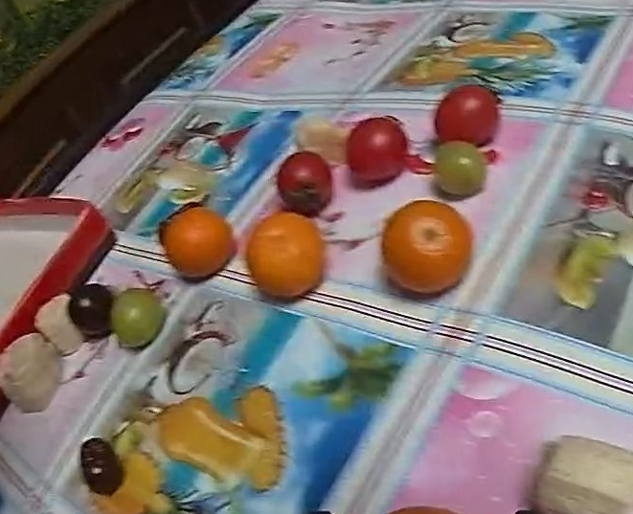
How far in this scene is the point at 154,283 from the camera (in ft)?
0.996

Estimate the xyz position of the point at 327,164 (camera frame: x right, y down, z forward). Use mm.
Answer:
(5, -49, 306)

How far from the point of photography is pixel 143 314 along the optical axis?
0.864ft

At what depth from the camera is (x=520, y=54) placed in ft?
1.076

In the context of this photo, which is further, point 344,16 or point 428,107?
point 344,16

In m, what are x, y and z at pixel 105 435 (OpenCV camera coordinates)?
(-0.096, 0.075, 0.243)

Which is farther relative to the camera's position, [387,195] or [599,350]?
[387,195]

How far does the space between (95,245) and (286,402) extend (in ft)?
0.599

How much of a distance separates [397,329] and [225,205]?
148 mm

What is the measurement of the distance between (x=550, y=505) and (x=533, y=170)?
0.518 feet

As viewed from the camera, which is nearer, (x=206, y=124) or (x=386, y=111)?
(x=386, y=111)

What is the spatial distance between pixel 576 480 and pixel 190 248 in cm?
20.0

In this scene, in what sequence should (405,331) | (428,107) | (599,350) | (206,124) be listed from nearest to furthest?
(599,350)
(405,331)
(428,107)
(206,124)

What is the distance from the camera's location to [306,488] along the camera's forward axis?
0.184 meters

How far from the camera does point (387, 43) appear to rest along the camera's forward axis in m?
0.404

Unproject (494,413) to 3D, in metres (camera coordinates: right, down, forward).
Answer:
(0.056, 0.049, 0.175)

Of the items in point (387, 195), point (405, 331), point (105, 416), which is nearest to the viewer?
point (405, 331)

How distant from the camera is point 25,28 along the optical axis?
107.0 cm

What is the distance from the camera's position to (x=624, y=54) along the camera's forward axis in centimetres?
29.2

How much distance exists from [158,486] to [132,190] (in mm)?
229

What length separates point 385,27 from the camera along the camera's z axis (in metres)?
0.426

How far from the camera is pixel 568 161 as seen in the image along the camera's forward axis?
243 mm

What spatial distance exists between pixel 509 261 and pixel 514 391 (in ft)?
0.190
